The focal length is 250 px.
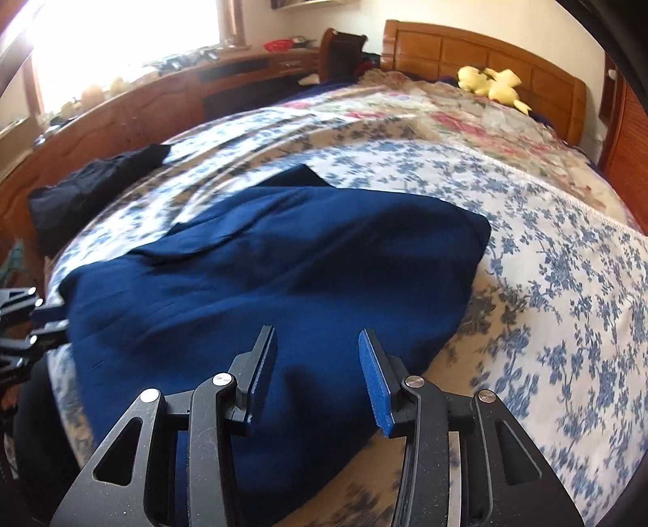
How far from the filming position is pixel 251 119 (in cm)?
62.6

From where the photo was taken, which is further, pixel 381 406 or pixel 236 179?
pixel 236 179

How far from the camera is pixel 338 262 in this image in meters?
0.169

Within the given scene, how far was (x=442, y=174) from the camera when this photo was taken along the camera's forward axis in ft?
1.193

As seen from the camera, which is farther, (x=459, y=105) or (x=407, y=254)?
(x=459, y=105)

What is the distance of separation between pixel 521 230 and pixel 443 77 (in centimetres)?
144.7

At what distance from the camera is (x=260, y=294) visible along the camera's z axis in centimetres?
15.7

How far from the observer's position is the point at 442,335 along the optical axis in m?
0.147

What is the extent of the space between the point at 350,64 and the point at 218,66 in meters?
0.729

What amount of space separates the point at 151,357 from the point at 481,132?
966 mm

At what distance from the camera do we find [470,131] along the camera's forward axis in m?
0.596

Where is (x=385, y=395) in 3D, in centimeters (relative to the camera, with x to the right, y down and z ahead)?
(2.0, 3.8, 6.6)

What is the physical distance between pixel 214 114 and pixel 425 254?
51.59 inches

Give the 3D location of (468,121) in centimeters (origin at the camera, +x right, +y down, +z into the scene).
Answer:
(57.6, -56.1, 70.1)

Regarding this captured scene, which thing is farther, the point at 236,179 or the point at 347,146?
the point at 347,146

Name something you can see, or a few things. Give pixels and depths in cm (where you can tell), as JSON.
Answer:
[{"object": "dark black garment", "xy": [92, 182]}, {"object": "wooden desk", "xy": [162, 93], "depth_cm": 73.7}]

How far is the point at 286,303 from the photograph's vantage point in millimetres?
152

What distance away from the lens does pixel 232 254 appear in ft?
0.574
